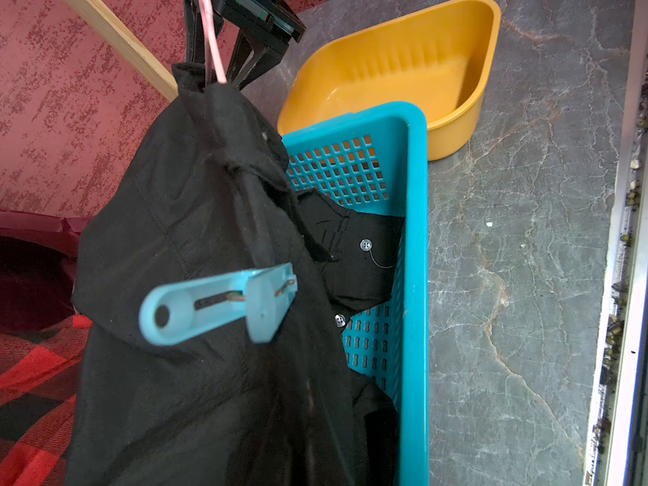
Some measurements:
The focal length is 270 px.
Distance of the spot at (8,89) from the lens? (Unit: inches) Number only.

14.9

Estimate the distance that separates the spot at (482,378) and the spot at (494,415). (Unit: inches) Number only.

0.9

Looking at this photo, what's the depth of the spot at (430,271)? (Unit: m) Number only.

0.275

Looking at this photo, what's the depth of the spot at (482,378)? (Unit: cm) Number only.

22.7

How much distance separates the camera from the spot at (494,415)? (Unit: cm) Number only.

21.6

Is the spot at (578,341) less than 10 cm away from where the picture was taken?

no

